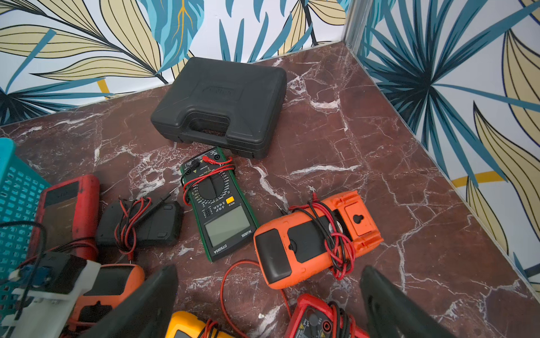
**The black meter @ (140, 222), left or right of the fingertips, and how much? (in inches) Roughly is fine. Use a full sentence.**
The left-right offset of the black meter @ (140, 222) with respect to the end effector is 8 in left.

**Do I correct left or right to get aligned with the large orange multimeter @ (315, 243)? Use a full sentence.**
From the hand's current position, the large orange multimeter @ (315, 243) is to the right.

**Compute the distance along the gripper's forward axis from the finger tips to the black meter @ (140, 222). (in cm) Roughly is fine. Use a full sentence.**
Looking down the gripper's axis, the fingertips are behind the black meter @ (140, 222) by 17 cm.

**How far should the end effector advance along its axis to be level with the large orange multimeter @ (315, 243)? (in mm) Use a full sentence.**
The forward distance from the fingertips along the approach axis to the large orange multimeter @ (315, 243) is 120 mm.

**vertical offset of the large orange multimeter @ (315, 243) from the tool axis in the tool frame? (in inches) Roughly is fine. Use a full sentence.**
The up/down move of the end effector in its own frame that lines it up with the large orange multimeter @ (315, 243) is 4 in down.

